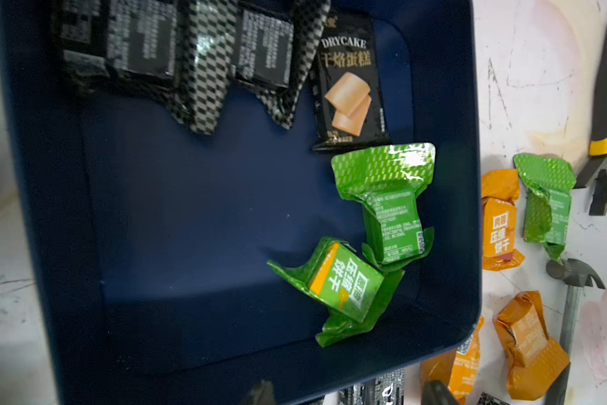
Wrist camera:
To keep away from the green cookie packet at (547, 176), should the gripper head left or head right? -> left
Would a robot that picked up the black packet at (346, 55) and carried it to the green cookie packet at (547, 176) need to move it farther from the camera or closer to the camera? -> farther
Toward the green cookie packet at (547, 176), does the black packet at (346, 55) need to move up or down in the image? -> down
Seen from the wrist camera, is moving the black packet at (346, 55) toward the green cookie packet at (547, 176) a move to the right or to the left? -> right
